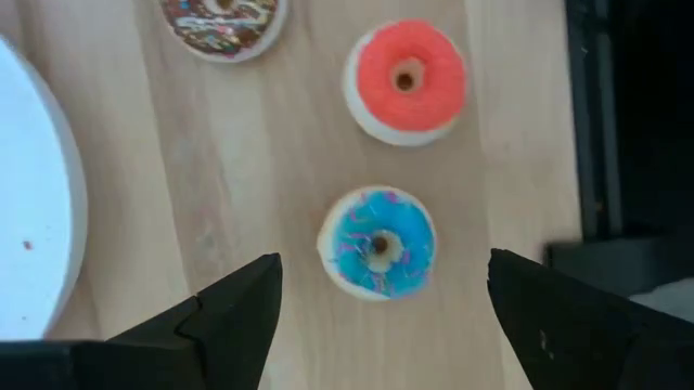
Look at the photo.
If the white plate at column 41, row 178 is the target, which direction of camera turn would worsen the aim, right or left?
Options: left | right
right

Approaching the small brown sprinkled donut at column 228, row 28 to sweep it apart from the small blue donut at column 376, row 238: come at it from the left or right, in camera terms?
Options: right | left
right

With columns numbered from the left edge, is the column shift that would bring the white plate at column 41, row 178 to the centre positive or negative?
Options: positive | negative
positive

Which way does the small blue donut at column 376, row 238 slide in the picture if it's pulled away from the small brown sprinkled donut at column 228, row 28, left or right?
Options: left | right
right

